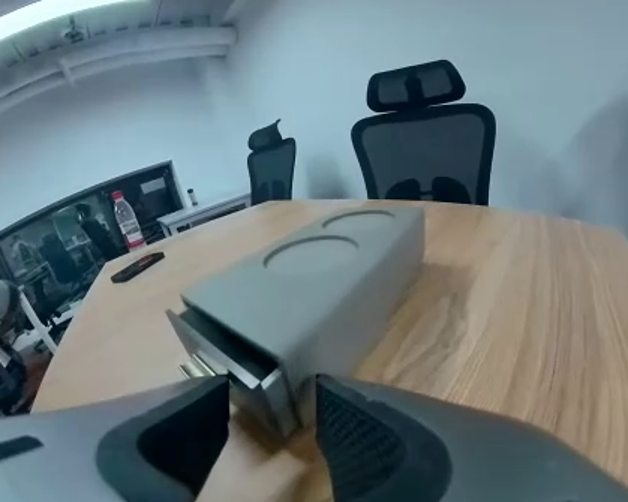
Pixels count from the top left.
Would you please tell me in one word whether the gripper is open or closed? Open
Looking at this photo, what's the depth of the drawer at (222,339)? 4.4 in.
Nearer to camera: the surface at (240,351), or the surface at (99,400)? The surface at (240,351).
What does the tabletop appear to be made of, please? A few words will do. Light-coloured wood or wood-effect laminate
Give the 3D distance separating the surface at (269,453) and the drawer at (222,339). 2.8 in.
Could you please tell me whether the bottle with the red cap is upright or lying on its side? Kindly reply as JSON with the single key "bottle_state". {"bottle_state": "upright"}
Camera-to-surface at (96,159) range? 67.2 in.
